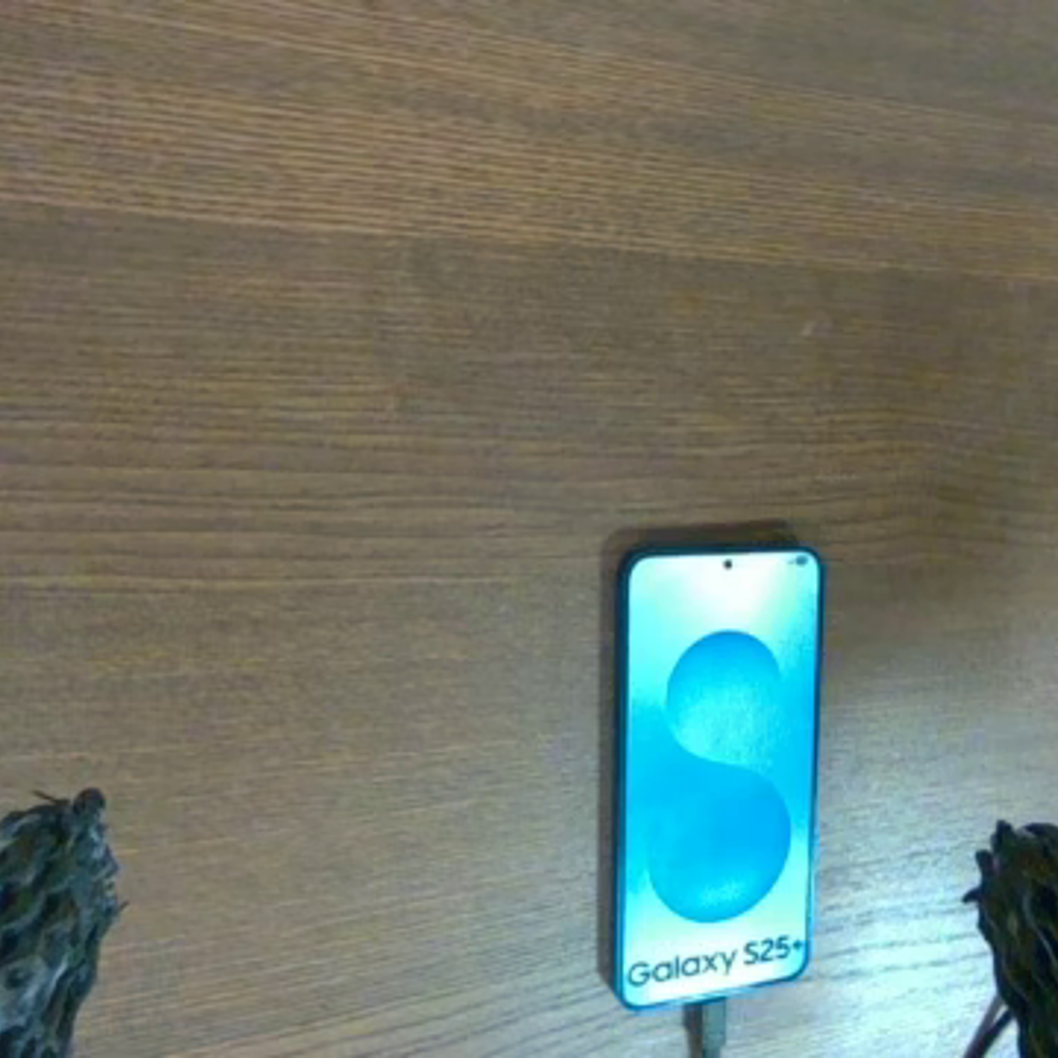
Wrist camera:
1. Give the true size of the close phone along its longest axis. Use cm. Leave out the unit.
16
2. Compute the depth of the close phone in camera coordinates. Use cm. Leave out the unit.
32
